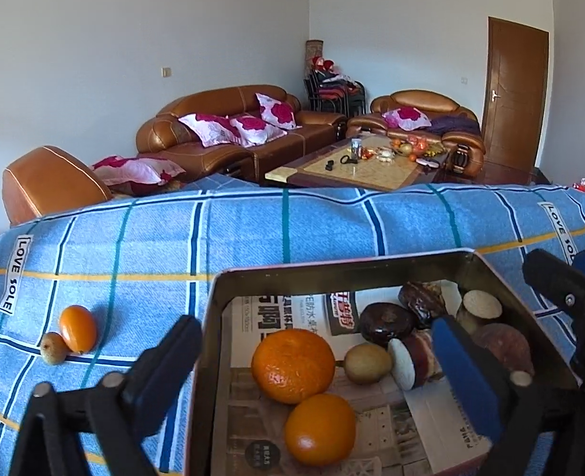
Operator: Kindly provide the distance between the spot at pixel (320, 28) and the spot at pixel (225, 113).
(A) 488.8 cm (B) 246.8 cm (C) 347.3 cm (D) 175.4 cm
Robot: B
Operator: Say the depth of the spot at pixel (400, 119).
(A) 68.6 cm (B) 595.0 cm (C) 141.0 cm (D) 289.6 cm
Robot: D
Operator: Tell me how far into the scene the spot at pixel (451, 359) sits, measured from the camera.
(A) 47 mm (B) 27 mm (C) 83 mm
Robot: C
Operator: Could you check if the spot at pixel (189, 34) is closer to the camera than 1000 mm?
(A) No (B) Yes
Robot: A
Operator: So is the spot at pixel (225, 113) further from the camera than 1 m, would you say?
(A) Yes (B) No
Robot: A
